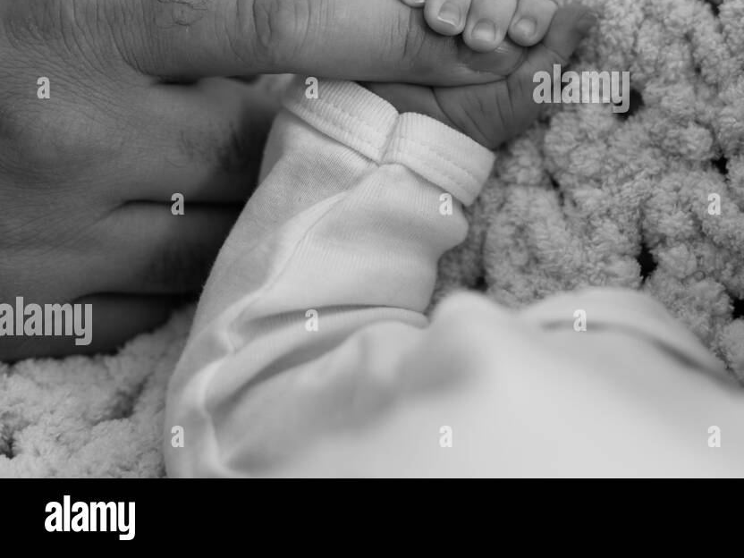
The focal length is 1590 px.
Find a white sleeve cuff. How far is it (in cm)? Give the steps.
Location: (394, 136)
Edge pixels: (287, 89), (487, 175)
Span in pixels = √((487 - 287)² + (175 - 89)²) = 218 px
Real span ≈ 4.1 cm
Distance from the camera = focal length × real span / span in pixels = 1590 × 4.1 / 218 = 29.9 cm
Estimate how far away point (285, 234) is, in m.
0.288
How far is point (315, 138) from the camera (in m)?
0.299
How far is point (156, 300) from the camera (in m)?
0.320
